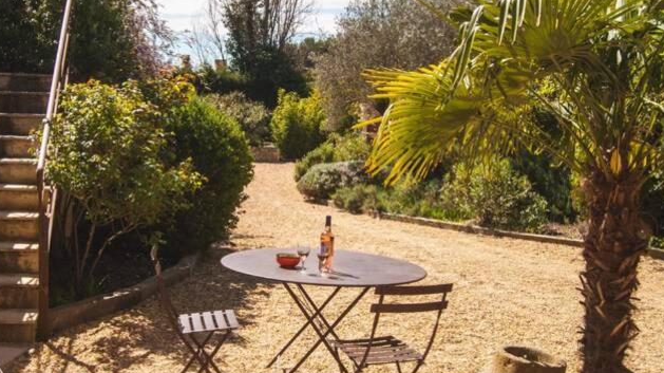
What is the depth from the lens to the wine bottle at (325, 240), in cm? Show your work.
Edges: (330, 214), (323, 273)
Actual size across the view ≈ 37.6 cm
Size in pixels = √((330 - 323)² + (273 - 214)²) = 59 px
Focal length ≈ 800 px
Distance = focal length × actual size / size in pixels = 800 × 37.6 / 59 = 509.8 cm
